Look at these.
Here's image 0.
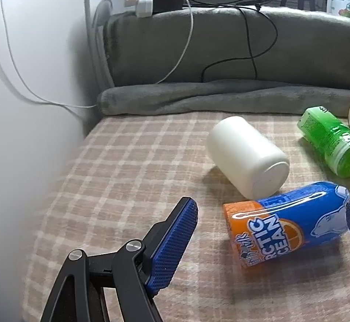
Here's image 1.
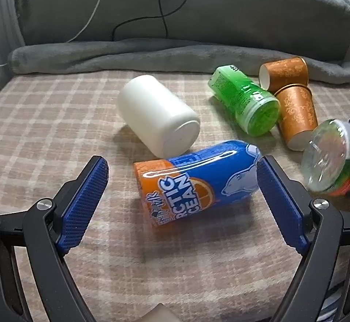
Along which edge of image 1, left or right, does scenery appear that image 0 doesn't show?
right
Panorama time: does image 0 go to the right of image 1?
no
